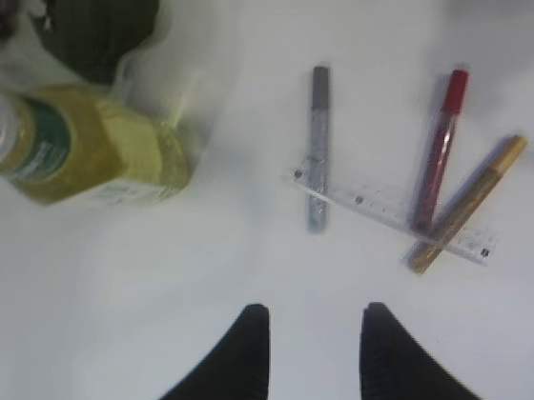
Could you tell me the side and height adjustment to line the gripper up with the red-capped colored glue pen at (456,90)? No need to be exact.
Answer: About 11 cm right and 3 cm up.
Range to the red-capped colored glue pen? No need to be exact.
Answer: Around 35 cm.
